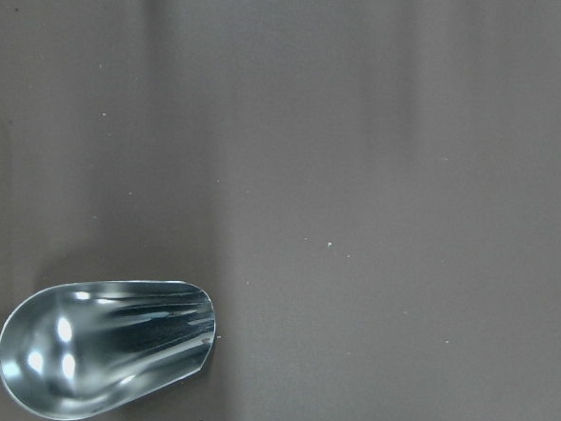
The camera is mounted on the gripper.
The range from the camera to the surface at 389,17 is 13 inches.
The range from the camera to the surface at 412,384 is 14 inches.
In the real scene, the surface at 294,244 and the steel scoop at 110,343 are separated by 6 inches, point to point.
